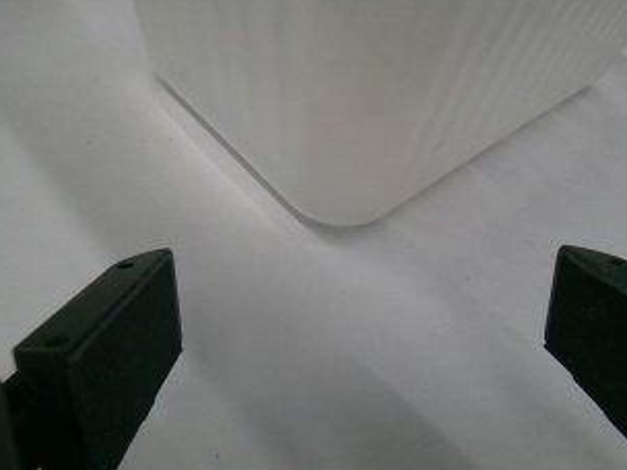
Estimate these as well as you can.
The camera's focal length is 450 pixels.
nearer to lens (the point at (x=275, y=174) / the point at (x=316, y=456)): the point at (x=316, y=456)
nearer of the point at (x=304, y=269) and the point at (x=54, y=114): the point at (x=304, y=269)
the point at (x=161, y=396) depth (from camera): 11.5 centimetres
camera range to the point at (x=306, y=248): 15.1 centimetres
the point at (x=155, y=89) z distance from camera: 19.2 centimetres
